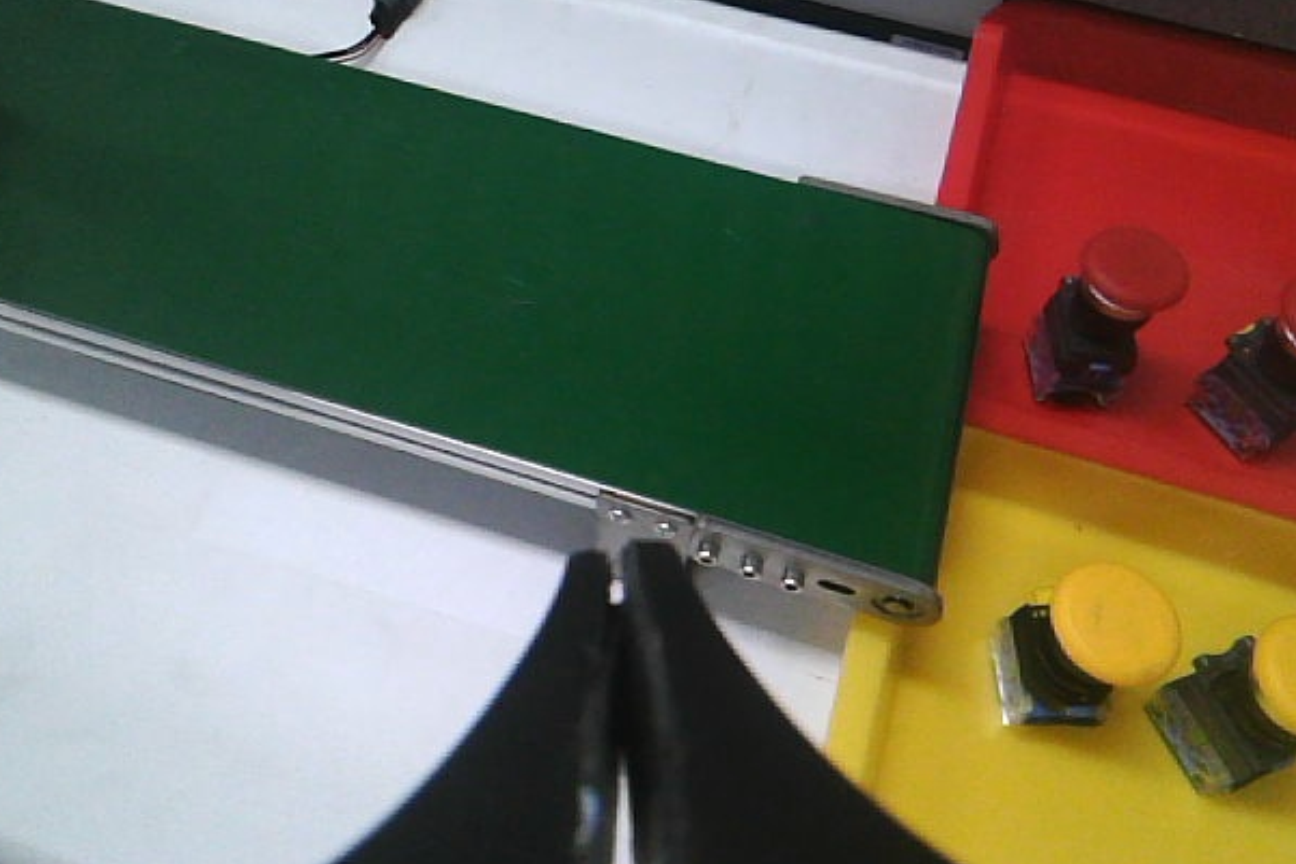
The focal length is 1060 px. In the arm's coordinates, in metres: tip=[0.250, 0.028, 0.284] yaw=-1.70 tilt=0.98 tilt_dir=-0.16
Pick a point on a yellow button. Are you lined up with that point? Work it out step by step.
Yellow button: pixel (1113, 623)
Where the gripper would land, going straight down: below the image
Gap right in the image ~ 0.147 m
Gap up in the image ~ 0.073 m
Image right, in the arm's axes = (cos(yaw), sin(yaw)) = (cos(-1.70), sin(-1.70)) = (-0.129, -0.992)
Image up, in the arm's axes = (-sin(yaw), cos(yaw)) = (0.992, -0.129)
Move = gap right * image right + gap up * image up = 0.147 * (-0.129, -0.992) + 0.073 * (0.992, -0.129) = (0.053, -0.155) m
Target = tip + move = (0.250, 0.028) + (0.053, -0.155) = (0.303, -0.127) m
Length of the move = sqrt(0.053**2 + (-0.155)**2) = 0.164 m
Lined up (within 0.02 m)? 0.164 >= 0.02, so no
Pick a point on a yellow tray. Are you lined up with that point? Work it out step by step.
Yellow tray: pixel (1057, 806)
Where the gripper would land, going straight down: below the image
Gap right in the image ~ 0.147 m
Gap up in the image ~ 0.038 m
Image right, in the arm's axes = (cos(yaw), sin(yaw)) = (cos(-1.70), sin(-1.70)) = (-0.129, -0.992)
Image up, in the arm's axes = (-sin(yaw), cos(yaw)) = (0.992, -0.129)
Move = gap right * image right + gap up * image up = 0.147 * (-0.129, -0.992) + 0.038 * (0.992, -0.129) = (0.019, -0.151) m
Target = tip + move = (0.250, 0.028) + (0.019, -0.151) = (0.269, -0.123) m
Length of the move = sqrt(0.019**2 + (-0.151)**2) = 0.152 m
Lined up (within 0.02 m)? 0.152 >= 0.02, so no
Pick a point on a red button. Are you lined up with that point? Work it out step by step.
Red button: pixel (1133, 268)
Where the gripper would land, going straight down: below the image
Gap right in the image ~ 0.186 m
Gap up in the image ~ 0.201 m
Image right, in the arm's axes = (cos(yaw), sin(yaw)) = (cos(-1.70), sin(-1.70)) = (-0.129, -0.992)
Image up, in the arm's axes = (-sin(yaw), cos(yaw)) = (0.992, -0.129)
Move = gap right * image right + gap up * image up = 0.186 * (-0.129, -0.992) + 0.201 * (0.992, -0.129) = (0.175, -0.210) m
Target = tip + move = (0.250, 0.028) + (0.175, -0.210) = (0.425, -0.182) m
Length of the move = sqrt(0.175**2 + (-0.210)**2) = 0.273 m
Lined up (within 0.02 m)? 0.273 >= 0.02, so no
